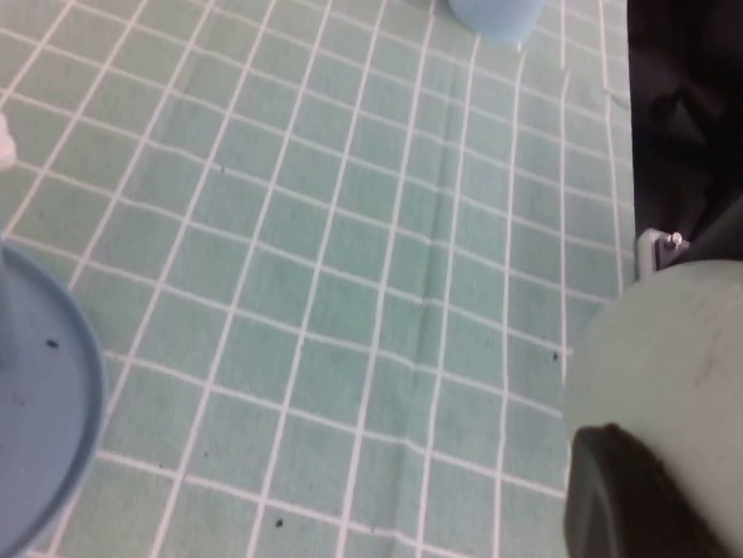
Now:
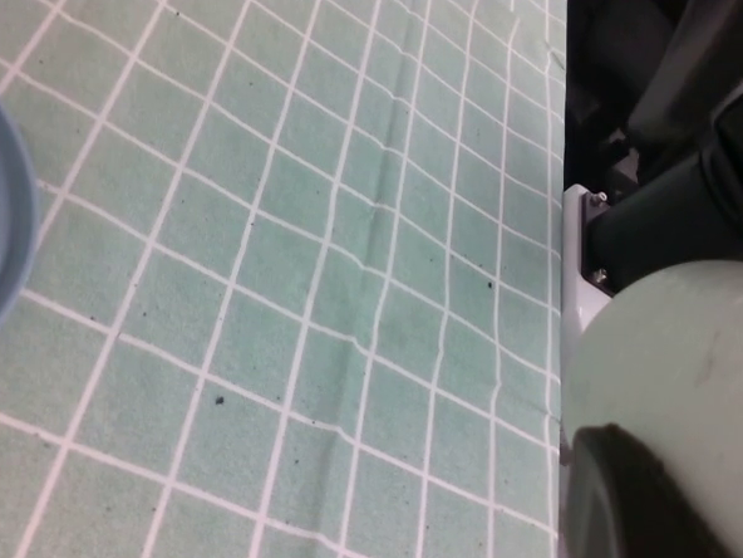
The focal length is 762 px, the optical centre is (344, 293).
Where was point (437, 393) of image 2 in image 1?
[503, 480]
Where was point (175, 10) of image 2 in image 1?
[219, 167]
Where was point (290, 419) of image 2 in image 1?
[349, 530]
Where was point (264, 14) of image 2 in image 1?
[302, 146]
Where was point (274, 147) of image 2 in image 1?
[319, 269]
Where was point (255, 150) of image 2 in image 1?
[300, 276]
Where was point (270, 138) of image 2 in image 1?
[315, 262]
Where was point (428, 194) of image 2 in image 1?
[480, 277]
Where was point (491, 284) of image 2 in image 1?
[556, 356]
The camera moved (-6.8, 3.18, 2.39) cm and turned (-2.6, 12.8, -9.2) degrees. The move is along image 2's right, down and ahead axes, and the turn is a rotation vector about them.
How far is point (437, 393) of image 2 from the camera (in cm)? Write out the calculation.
In image 1: (503, 480)
Lens distortion: small
With the camera's turn undone = (503, 480) rotated by (2.6, -12.8, 9.2) degrees = (302, 450)
Disparity in x = 302 - 437 = -135 px
Pixels from centre = 302 - 344 = -42 px
Depth = (focal length × move right - pixels from centre × move ahead) / disparity = (762 × (-6.8) - (-42) × 2.39) / (-135) = (-5181.6 - (-100.38)) / (-135) = -5081.22 / (-135) = 37.6 cm
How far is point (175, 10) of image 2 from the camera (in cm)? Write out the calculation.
In image 1: (219, 167)
Lens distortion: small
With the camera's turn undone = (219, 167) rotated by (2.6, -12.8, 9.2) degrees = (60, 88)
Disparity in x = 60 - 175 = -115 px
Pixels from centre = 60 - 344 = -284 px
Depth = (focal length × move right - pixels from centre × move ahead) / disparity = (762 × (-6.8) - (-284) × 2.39) / (-115) = (-5181.6 - (-678.76)) / (-115) = -4502.84 / (-115) = 39.2 cm
